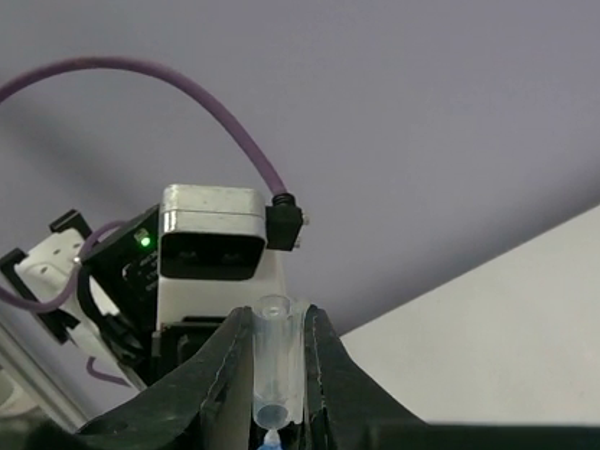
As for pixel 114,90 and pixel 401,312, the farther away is pixel 401,312.
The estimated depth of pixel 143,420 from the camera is 7.6cm.
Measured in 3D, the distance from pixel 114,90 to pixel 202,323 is 48.3cm.
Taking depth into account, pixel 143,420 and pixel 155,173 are 64.0cm apart.
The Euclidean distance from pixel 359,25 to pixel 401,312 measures 38.0cm.
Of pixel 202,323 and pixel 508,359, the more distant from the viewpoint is pixel 508,359.
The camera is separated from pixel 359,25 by 68.3cm.
